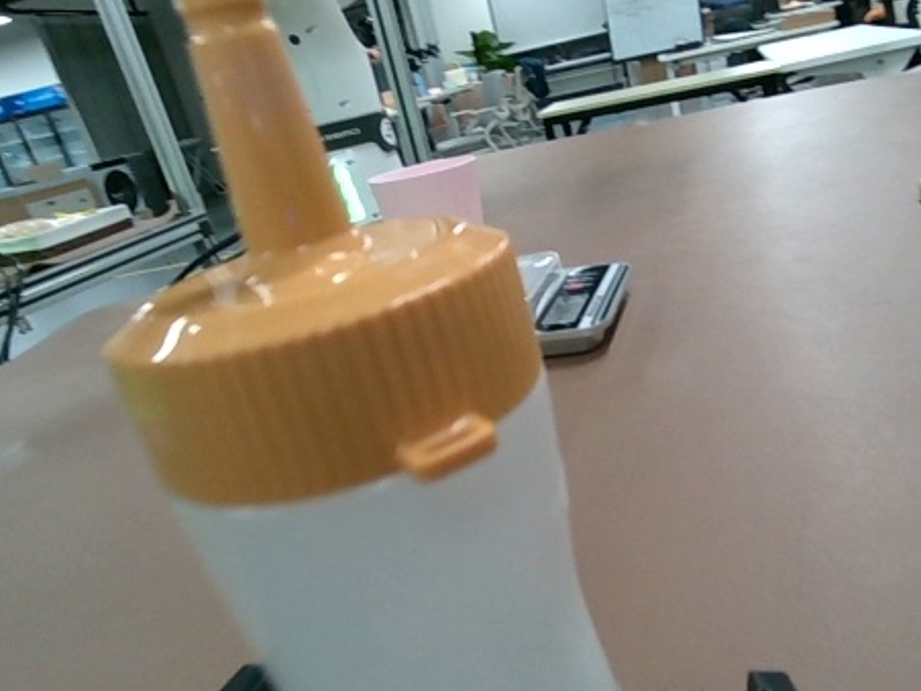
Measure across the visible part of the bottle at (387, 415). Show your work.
True span ~ 4.5 cm
Endpoints: (163, 481), (542, 371)
Span in the image = sqrt((542 - 163)**2 + (481 - 371)**2) = 395 px
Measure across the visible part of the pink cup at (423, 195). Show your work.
True span ~ 6.9 cm
Endpoints: (378, 202), (479, 188)
Span in the image = sqrt((479 - 378)**2 + (202 - 188)**2) = 102 px
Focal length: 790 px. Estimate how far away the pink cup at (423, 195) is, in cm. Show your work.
Distance from the camera = focal length * true span / span in the image = 790 * 6.9 / 102 = 53.4 cm
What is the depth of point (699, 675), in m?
0.23
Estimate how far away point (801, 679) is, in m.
0.23
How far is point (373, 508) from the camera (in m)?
0.08
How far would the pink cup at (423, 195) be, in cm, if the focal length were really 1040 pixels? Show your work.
Distance from the camera = focal length * true span / span in the image = 1040 * 6.9 / 102 = 70.4 cm
